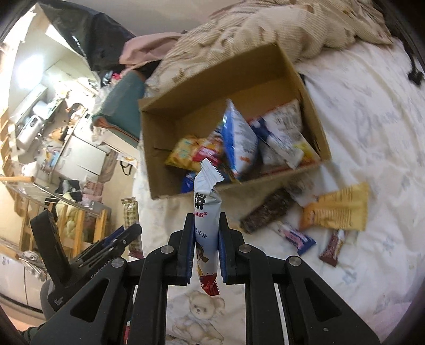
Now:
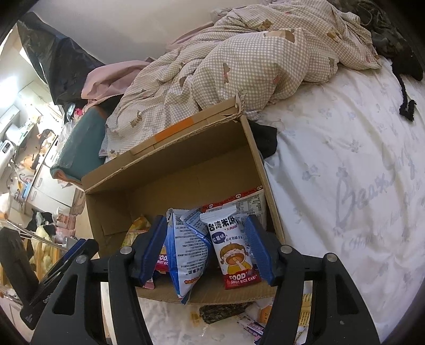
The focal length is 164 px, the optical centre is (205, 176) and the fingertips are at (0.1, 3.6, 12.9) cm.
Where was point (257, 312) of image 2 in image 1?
[299, 214]
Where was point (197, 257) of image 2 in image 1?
[250, 140]
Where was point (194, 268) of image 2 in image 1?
[248, 149]
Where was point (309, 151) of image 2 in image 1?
[331, 89]
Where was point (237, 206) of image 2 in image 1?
[278, 111]
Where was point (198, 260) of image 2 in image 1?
[251, 144]
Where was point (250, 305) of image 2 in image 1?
[291, 207]
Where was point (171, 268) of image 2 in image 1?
[228, 145]
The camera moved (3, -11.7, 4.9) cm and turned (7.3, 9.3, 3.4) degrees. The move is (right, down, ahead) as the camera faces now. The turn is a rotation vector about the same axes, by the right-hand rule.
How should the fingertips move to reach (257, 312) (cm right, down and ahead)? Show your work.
In image 1: (299, 214)
Lens distortion: too large to triangulate
Depth by eye ≈ 16.6 cm
Right of the camera ≈ 7.5 cm
Down from the camera ≈ 19.7 cm
From the fingertips = (right, down, depth) - fingertips = (7.5, 19.7, 16.6) - (0.1, 3.6, 12.9) = (7.4, 16.1, 3.7) cm
Would closing now pinch that exact spot? no
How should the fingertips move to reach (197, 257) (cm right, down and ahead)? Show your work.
In image 1: (250, 140)
Lens distortion: too large to triangulate
Depth by eye ≈ 17.4 cm
Right of the camera ≈ -1.0 cm
Down from the camera ≈ 9.3 cm
From the fingertips = (right, down, depth) - fingertips = (-1.0, 9.3, 17.4) - (0.1, 3.6, 12.9) = (-1.1, 5.7, 4.5) cm
Would closing now pinch that exact spot? no
